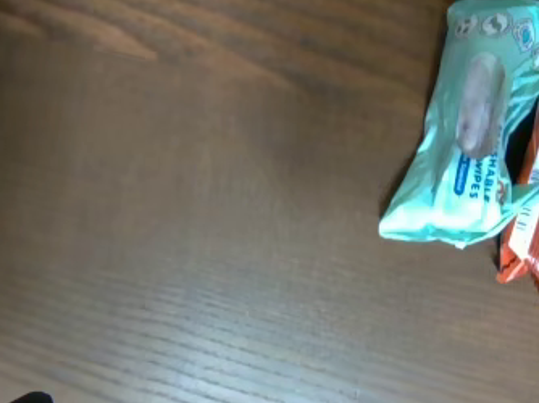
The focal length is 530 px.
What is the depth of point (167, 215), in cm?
26.9
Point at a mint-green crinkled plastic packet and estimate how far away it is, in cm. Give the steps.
Location: (520, 44)
Opposite edges: (455, 244), (534, 0)
Size in the image = sqrt((534 - 455)**2 + (244 - 0)**2) = 256 px
Actual size ~ 11.0 cm
Distance = focal length * actual size / size in the image = 530 * 11.0 / 256 = 22.8 cm
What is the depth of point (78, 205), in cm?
26.9
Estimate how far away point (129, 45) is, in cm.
26.5
